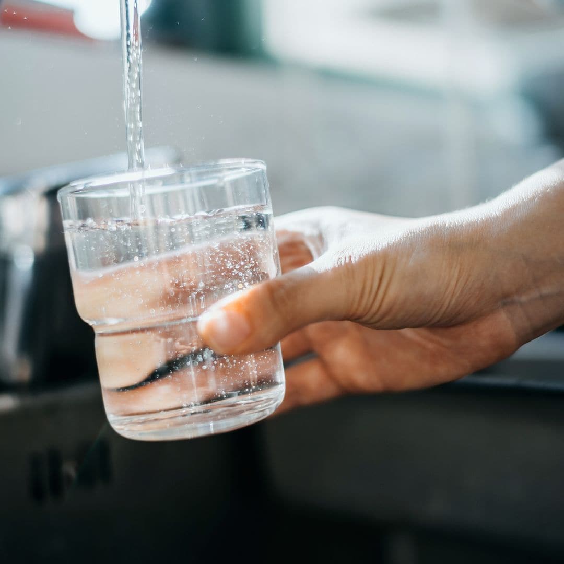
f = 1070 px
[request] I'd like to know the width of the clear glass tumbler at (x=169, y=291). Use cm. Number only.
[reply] 7.4
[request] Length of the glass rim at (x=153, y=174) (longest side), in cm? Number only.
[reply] 7.5
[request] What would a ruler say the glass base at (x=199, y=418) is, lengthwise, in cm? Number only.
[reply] 6.1
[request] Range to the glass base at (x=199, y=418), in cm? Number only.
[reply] 38.8
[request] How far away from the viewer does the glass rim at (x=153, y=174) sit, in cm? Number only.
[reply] 37.7
